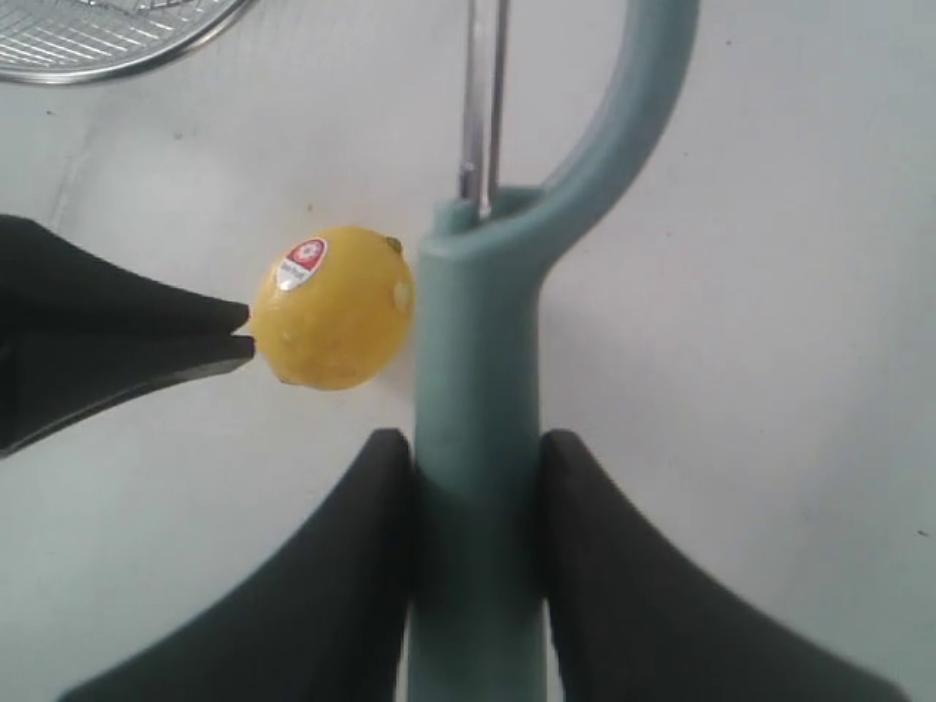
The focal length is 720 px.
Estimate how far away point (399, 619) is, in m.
0.104
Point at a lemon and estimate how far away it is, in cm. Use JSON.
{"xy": [334, 306], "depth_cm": 25.1}
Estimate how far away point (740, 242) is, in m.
0.284
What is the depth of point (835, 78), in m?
0.278
